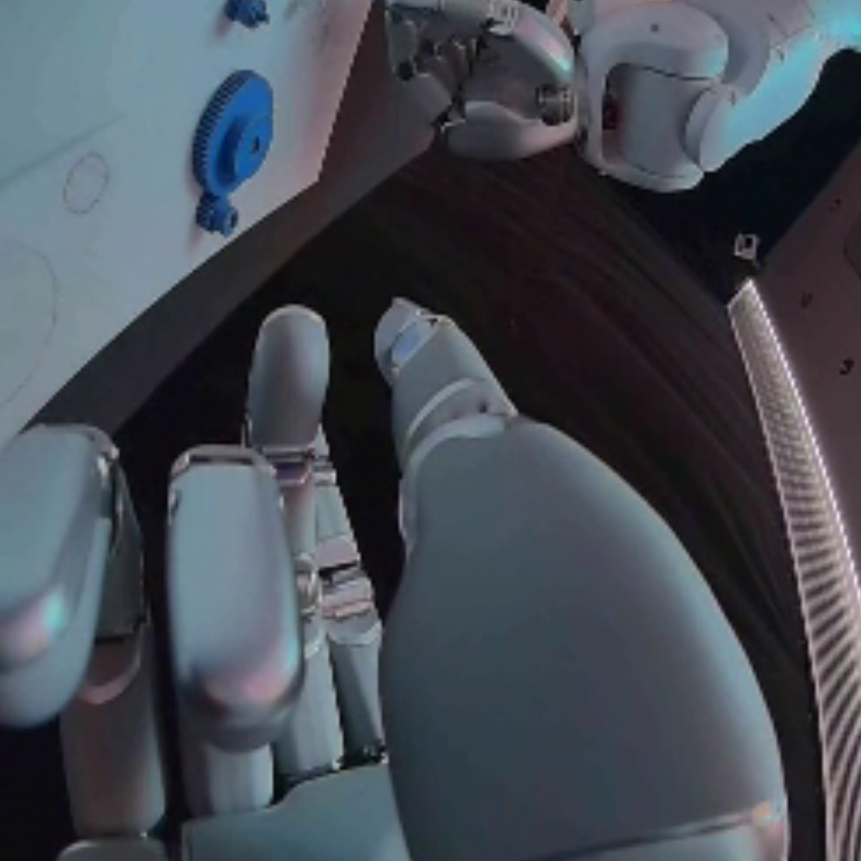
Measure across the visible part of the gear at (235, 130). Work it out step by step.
True size ~ 7.9 cm
Edges: (196, 222), (260, 74)
Apparent size = sqrt((260 - 196)**2 + (222 - 74)**2) = 161 px
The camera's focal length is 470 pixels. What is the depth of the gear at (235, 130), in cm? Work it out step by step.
Distance = focal length * true size / apparent size = 470 * 7.9 / 161 = 23.1 cm
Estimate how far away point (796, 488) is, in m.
1.437
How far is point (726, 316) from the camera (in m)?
2.287
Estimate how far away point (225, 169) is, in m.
0.231
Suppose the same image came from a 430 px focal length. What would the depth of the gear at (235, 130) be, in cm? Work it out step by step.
Distance = focal length * true size / apparent size = 430 * 7.9 / 161 = 21.1 cm
